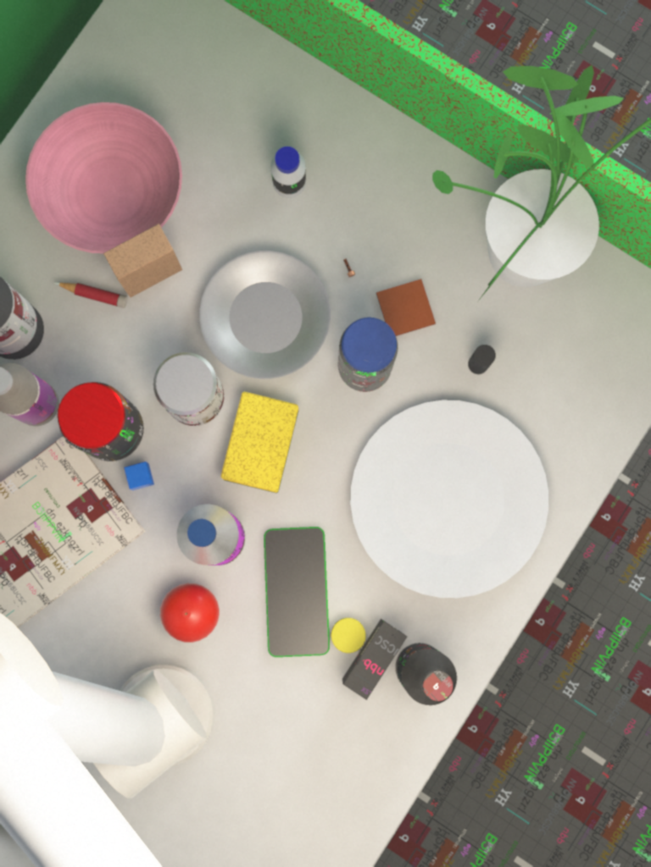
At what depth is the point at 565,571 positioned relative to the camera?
7.432 feet

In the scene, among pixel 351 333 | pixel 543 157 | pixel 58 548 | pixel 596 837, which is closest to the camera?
pixel 543 157

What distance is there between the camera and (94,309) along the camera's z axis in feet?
4.893

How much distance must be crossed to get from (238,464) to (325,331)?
19.7 centimetres

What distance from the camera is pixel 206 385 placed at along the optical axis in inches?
53.91

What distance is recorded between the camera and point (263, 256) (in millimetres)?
1480

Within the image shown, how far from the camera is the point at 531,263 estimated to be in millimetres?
1377

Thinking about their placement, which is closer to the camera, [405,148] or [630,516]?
[405,148]

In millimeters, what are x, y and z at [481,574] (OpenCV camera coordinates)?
(190, 171, 1439)

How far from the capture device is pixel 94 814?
0.859 m

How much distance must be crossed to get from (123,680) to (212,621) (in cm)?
14.2

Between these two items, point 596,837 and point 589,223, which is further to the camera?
point 596,837

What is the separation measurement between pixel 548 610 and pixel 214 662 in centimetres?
99.0

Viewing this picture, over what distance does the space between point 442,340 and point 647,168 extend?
1081 millimetres

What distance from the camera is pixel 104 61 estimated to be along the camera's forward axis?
152.9cm

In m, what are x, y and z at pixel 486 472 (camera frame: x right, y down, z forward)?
(0.198, 0.048, 1.465)

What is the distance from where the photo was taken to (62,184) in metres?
1.497
